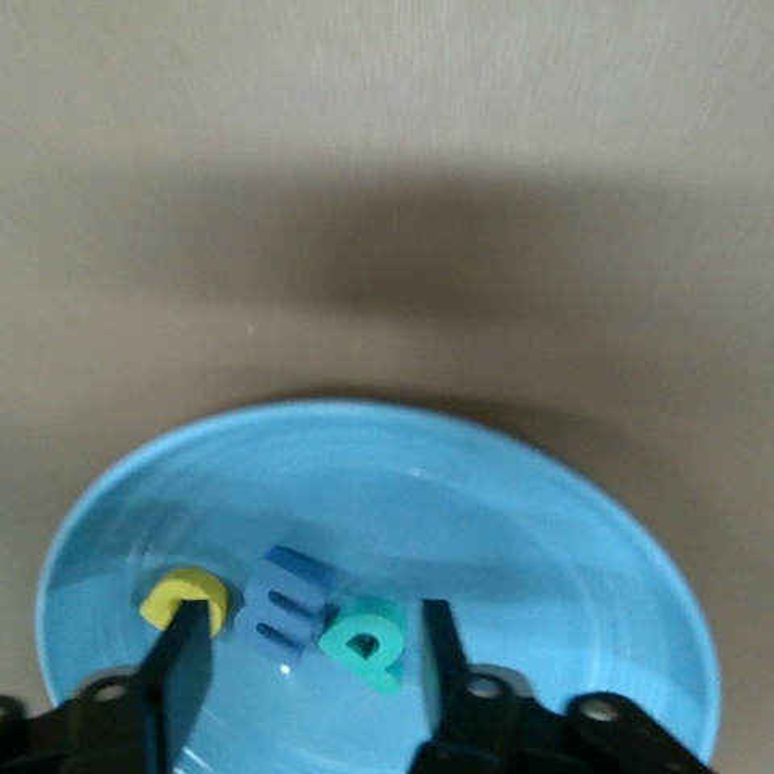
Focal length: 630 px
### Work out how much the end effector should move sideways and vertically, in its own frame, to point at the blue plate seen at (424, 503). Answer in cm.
right by 3, up by 3

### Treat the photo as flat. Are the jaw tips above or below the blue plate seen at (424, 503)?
below

